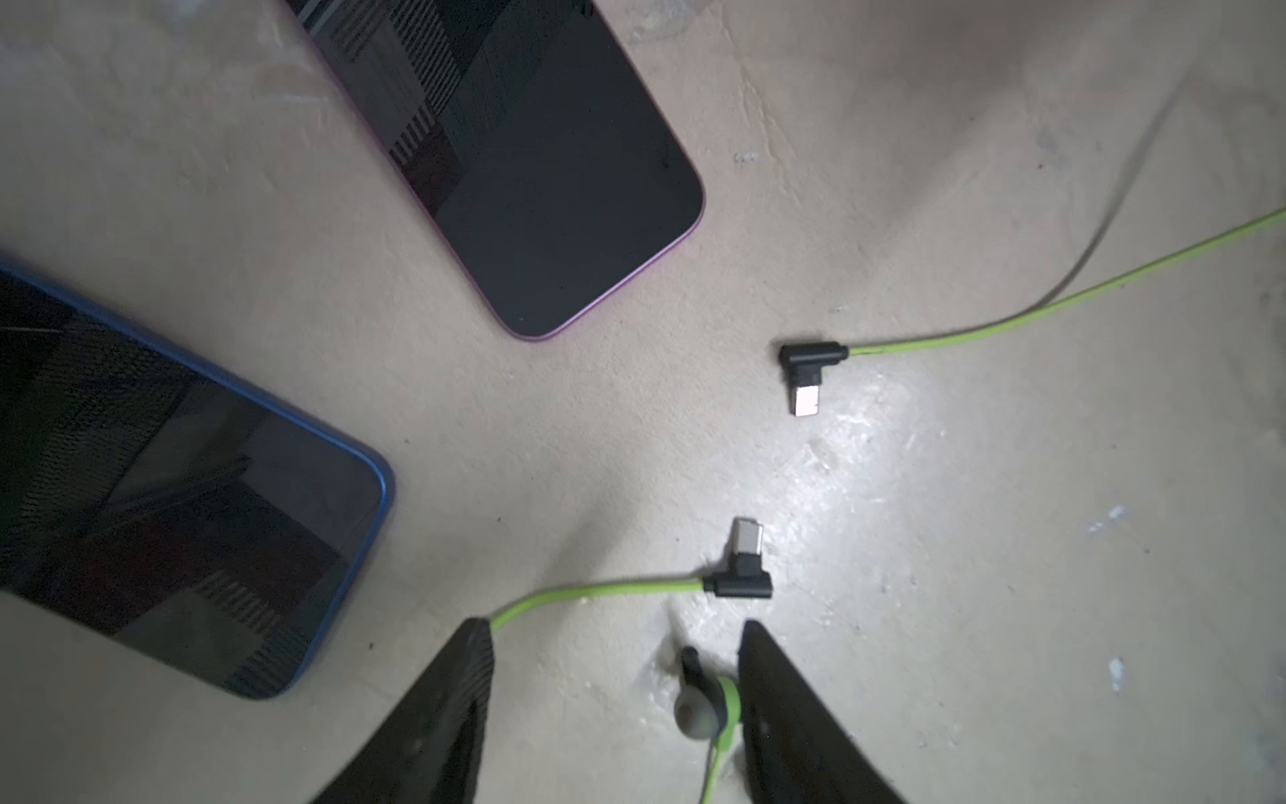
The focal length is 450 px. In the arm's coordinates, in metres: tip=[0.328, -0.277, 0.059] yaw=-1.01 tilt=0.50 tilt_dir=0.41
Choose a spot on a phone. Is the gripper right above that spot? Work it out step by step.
Phone: at (497, 93)
Where the gripper would land: (613, 576)
Gap right in the image ~ -0.031 m
Gap up in the image ~ 0.127 m
Image right, in the arm's axes = (cos(yaw), sin(yaw)) = (cos(-1.01), sin(-1.01)) = (0.532, -0.847)
Image up, in the arm's axes = (-sin(yaw), cos(yaw)) = (0.847, 0.532)
Move = gap right * image right + gap up * image up = -0.031 * (0.532, -0.847) + 0.127 * (0.847, 0.532) = (0.091, 0.094) m
Target = tip + move = (0.328, -0.277) + (0.091, 0.094) = (0.419, -0.183) m
Length of the move = sqrt(0.091**2 + 0.094**2) = 0.131 m
Lined up (within 0.02 m)? 0.131 >= 0.02, so no
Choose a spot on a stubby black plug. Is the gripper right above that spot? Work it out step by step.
Stubby black plug: at (801, 358)
Where the gripper would land: (613, 576)
Gap right in the image ~ 0.055 m
Gap up in the image ~ 0.060 m
Image right, in the arm's axes = (cos(yaw), sin(yaw)) = (cos(-1.01), sin(-1.01)) = (0.532, -0.847)
Image up, in the arm's axes = (-sin(yaw), cos(yaw)) = (0.847, 0.532)
Move = gap right * image right + gap up * image up = 0.055 * (0.532, -0.847) + 0.060 * (0.847, 0.532) = (0.080, -0.015) m
Target = tip + move = (0.328, -0.277) + (0.080, -0.015) = (0.408, -0.292) m
Length of the move = sqrt(0.080**2 + (-0.015)**2) = 0.081 m
Lined up (within 0.02 m)? 0.081 >= 0.02, so no
